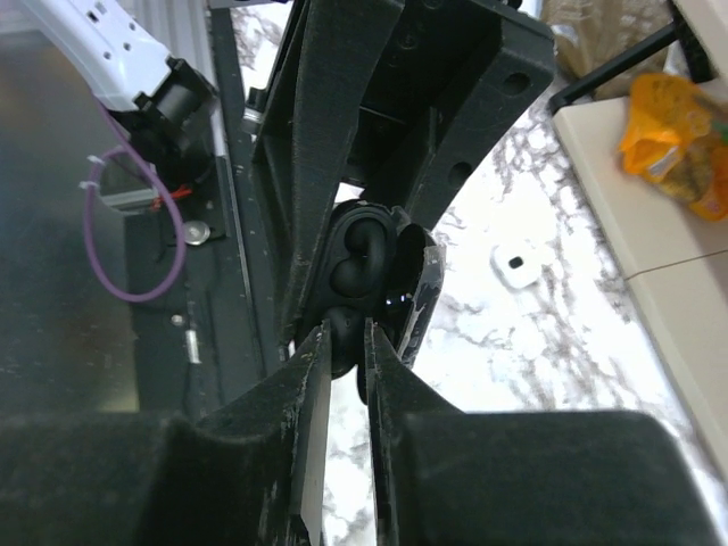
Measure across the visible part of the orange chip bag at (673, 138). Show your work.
Actual size: about 14.0 cm
Edge pixels: (673, 76), (673, 197)
Size in pixels = 197 - 76 = 121 px
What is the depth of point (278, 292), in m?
0.166
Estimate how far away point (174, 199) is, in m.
0.512
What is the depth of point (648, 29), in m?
0.606
